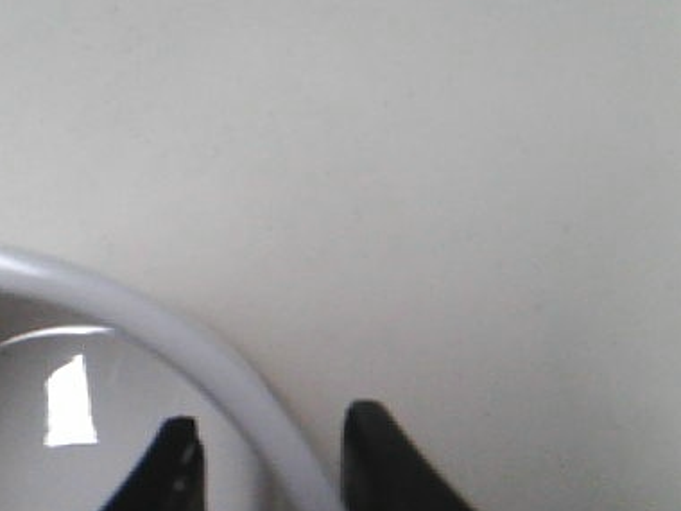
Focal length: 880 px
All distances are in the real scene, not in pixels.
(1) how far between point (128, 312) and point (454, 69)
Answer in a sentence.
Solution: I get 0.117 m.
(2) Checking: how far is point (9, 115) from my camera right now? Tell me briefly.
Solution: Maybe 0.180 m.
(3) Work out how far point (128, 312) is from the camera's viewpoint. Answer in a sentence.
Solution: I'd estimate 0.105 m.
(4) Please tell me the depth of point (665, 486) as seen from the camera. Answer in a sentence.
Solution: I'd say 0.196 m.
(5) How far is point (9, 115) located from point (418, 25)? Tell me briefly.
Solution: ~0.091 m
(6) Is it point (517, 164) or point (391, 456) that's closer to the camera? Answer in a sentence.
Solution: Point (391, 456) is nearer.
